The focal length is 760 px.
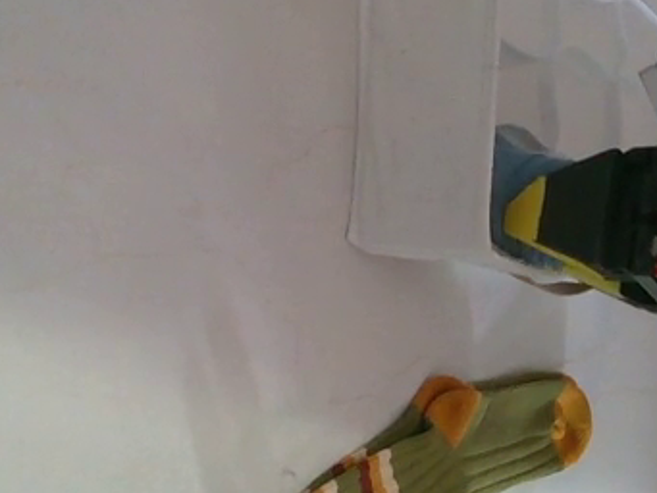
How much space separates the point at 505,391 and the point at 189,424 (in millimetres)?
260

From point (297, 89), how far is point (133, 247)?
0.136 metres

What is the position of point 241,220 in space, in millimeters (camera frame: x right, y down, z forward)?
(-47, -14, 410)

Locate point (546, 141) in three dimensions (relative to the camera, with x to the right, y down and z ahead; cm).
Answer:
(13.1, -6.3, 45.8)

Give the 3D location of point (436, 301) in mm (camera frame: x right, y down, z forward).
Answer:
(73, 37, 519)

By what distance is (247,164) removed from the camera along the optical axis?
411 millimetres

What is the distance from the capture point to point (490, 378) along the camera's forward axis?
22.10 inches

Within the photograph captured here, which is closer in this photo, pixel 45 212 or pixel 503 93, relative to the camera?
pixel 45 212

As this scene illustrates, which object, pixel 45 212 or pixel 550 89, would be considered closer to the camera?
pixel 45 212

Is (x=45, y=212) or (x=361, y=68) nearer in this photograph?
(x=45, y=212)

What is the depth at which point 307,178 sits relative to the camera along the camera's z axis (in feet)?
1.442

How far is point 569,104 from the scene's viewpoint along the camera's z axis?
0.477 m

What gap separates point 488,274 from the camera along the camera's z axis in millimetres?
557

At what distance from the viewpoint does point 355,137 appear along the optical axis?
46.4cm

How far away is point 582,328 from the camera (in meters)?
0.648

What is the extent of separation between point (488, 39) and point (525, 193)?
8.0 centimetres

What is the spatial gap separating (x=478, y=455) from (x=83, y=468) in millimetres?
292

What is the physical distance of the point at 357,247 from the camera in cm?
46.4

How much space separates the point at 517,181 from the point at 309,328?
144 mm

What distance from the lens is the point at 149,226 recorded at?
37.2cm

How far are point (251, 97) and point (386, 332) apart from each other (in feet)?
0.570
